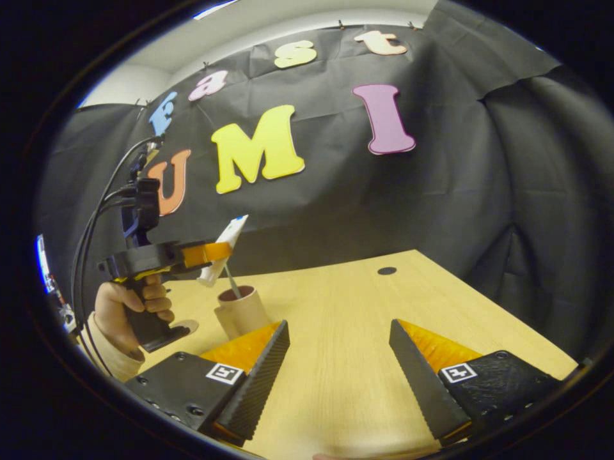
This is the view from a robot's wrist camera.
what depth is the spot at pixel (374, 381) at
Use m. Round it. 0.18
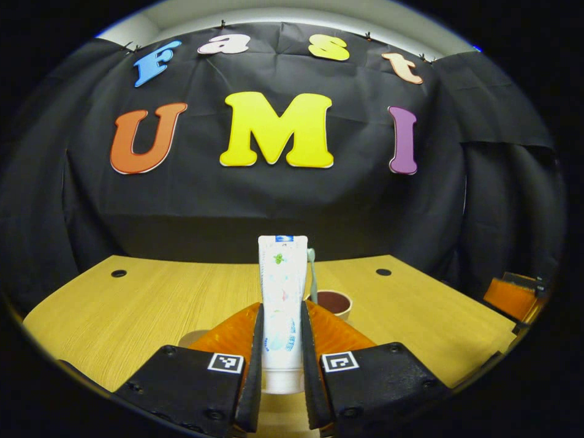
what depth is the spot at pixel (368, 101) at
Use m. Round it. 0.54
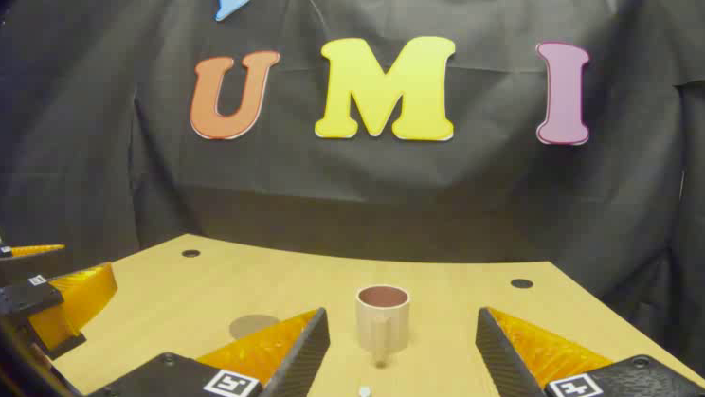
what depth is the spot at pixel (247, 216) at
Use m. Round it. 0.87
